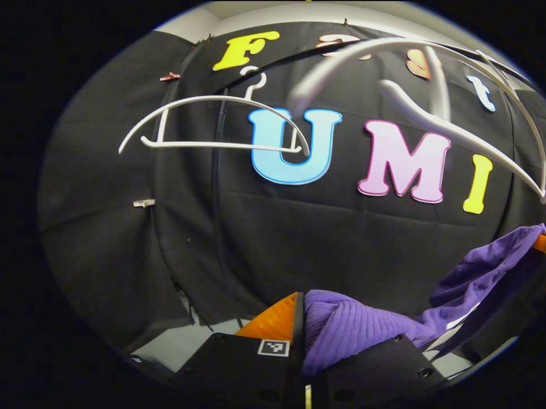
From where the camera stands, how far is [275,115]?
0.563 m

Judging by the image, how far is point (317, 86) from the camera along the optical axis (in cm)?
51.1

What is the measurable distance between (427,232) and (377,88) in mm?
644

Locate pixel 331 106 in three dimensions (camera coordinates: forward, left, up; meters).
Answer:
(0.515, -0.181, 0.385)

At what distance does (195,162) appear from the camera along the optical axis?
718mm

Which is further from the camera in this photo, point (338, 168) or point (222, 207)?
point (222, 207)

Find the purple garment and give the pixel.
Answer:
[353, 326]

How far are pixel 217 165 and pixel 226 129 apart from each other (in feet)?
1.099

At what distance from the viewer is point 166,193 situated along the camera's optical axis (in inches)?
31.29

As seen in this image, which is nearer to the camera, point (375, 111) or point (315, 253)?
point (375, 111)

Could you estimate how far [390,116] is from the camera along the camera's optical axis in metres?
0.459

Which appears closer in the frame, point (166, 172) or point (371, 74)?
point (371, 74)

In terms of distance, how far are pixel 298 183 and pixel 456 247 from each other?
727 millimetres

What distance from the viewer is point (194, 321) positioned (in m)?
0.886

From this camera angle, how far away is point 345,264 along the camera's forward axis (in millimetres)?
617

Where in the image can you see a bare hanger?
(211, 122)

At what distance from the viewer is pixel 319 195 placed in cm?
59.0

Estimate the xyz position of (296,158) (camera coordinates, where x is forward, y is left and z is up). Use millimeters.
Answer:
(591, -76, 175)

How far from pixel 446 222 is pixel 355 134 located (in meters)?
0.512
